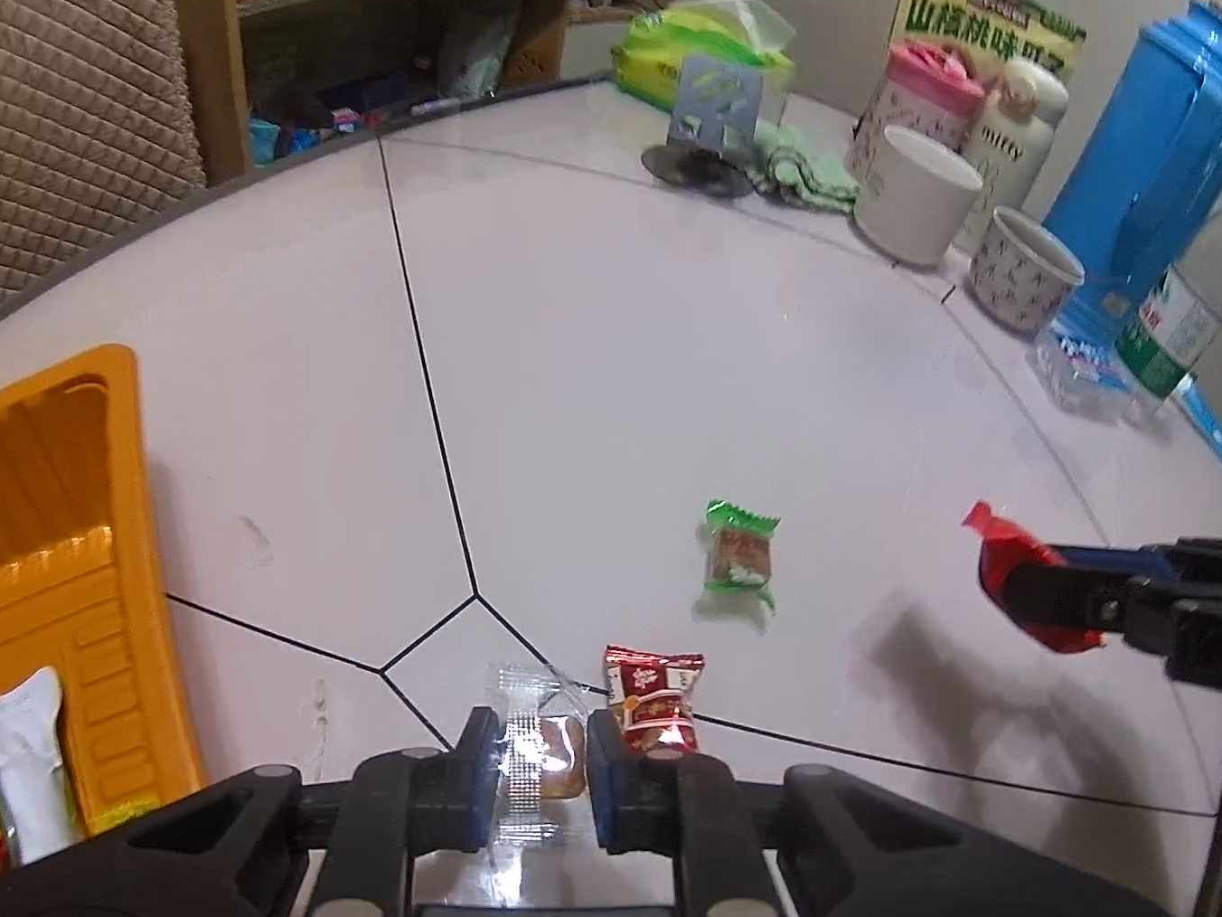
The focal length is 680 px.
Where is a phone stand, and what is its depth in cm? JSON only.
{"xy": [713, 124], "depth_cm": 38.5}
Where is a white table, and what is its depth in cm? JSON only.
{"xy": [654, 368], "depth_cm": 31.6}
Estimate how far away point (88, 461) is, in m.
0.21
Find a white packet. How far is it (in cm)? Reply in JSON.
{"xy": [22, 766], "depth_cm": 15.9}
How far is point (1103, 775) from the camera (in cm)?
22.7
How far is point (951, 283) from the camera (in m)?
0.42
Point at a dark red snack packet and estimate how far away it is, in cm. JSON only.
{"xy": [654, 707], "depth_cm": 21.1}
